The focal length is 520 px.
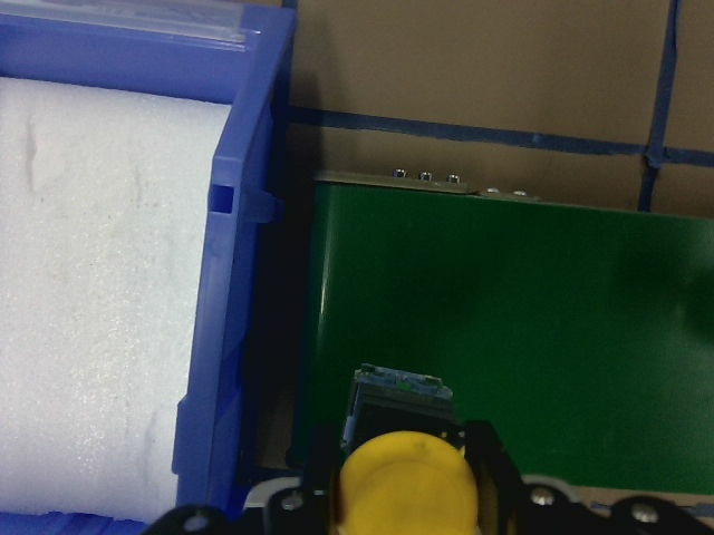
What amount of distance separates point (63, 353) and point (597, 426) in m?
0.307

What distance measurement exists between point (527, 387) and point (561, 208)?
9.5 centimetres

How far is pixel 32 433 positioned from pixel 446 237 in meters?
0.270

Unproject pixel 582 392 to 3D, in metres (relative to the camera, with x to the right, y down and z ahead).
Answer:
(0.118, 0.066, 0.275)

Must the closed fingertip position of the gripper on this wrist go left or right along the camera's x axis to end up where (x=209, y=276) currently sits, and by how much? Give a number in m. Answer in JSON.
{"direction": "left", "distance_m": 0.071}

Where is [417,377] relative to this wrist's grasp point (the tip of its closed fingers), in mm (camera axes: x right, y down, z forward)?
(9, -17, 32)

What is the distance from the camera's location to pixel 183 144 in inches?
11.83

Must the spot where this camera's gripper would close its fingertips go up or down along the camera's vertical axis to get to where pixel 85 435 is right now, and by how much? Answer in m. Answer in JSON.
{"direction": "down", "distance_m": 0.042}

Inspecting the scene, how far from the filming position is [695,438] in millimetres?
278

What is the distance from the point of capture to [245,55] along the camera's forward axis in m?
0.265

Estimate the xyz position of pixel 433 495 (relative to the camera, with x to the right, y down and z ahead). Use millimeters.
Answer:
(19, 59, 135)

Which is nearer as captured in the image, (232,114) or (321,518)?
(321,518)

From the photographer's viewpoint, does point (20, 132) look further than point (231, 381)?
Yes

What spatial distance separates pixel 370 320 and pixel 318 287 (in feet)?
0.106

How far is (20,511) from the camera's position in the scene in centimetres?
31.2

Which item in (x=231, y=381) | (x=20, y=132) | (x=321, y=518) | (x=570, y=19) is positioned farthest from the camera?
(x=570, y=19)

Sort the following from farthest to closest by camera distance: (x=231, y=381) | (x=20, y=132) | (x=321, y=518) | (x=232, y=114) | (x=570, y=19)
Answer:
1. (x=570, y=19)
2. (x=20, y=132)
3. (x=231, y=381)
4. (x=232, y=114)
5. (x=321, y=518)

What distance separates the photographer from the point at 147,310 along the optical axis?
307 millimetres

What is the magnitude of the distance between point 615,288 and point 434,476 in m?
0.182

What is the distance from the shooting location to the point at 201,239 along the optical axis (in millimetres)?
305

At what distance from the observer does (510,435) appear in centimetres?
27.5

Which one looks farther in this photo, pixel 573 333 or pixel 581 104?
pixel 581 104

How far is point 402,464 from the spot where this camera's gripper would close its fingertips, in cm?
2.3

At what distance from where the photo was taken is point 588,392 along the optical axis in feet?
0.902

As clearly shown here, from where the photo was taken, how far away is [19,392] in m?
0.308

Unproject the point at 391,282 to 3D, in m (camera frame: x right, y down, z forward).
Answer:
(0.016, 0.007, 0.268)

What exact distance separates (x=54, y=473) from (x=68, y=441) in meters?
0.021
